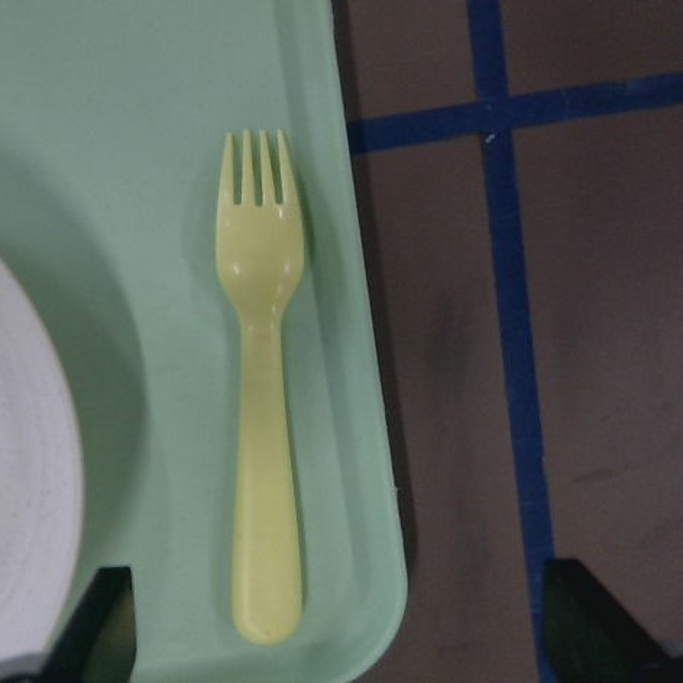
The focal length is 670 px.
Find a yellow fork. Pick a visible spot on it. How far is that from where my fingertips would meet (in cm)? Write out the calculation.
Where the fingertips would meet: at (333, 579), depth ≈ 16.0 cm
Yellow fork: at (262, 423), depth ≈ 20.9 cm
Ahead = object depth - fingertip depth = 20.9 - 16.0 = 4.9 cm
Right of the fingertips ≈ -1.8 cm
Down from the fingertips ≈ -3.1 cm
Total distance = sqrt(ahead^2 + right^2 + down^2) = sqrt(4.9^2 + (-1.8)^2 + (-3.1)^2) = 6.1 cm
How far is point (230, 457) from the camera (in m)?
0.21
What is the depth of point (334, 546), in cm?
21.7
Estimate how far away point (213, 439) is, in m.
0.21
